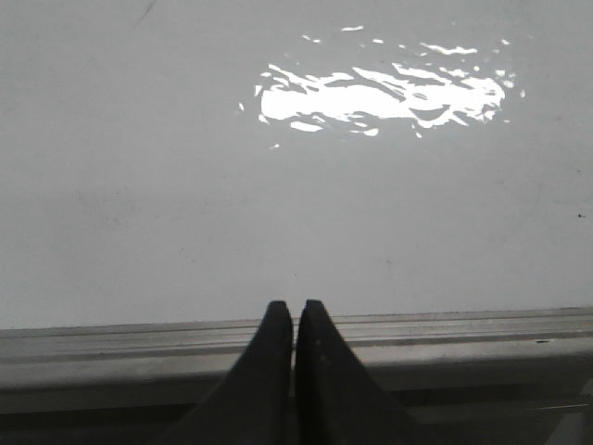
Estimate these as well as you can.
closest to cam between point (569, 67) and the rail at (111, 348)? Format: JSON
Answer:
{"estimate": "rail at (111, 348)"}
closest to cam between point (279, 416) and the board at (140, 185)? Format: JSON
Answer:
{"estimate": "point (279, 416)"}
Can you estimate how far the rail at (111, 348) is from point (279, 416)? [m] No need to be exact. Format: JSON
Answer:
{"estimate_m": 0.11}
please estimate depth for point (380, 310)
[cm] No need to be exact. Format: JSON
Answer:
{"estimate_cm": 17}
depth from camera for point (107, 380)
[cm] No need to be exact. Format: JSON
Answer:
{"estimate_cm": 15}
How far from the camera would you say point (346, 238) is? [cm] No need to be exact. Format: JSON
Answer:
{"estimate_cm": 18}
